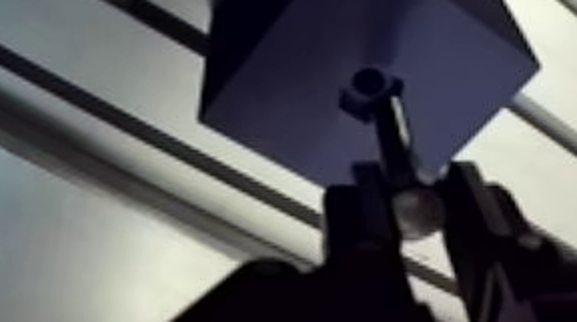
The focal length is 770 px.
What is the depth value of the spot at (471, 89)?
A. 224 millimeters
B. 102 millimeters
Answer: A.
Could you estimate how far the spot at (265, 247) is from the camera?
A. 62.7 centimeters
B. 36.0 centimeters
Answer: B.
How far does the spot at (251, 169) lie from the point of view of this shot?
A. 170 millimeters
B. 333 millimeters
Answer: B.
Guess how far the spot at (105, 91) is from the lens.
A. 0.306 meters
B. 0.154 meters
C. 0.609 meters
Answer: A.
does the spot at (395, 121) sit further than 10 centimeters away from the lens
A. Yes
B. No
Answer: A.
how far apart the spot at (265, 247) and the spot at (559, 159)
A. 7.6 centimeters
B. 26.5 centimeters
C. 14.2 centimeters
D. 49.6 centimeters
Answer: C.
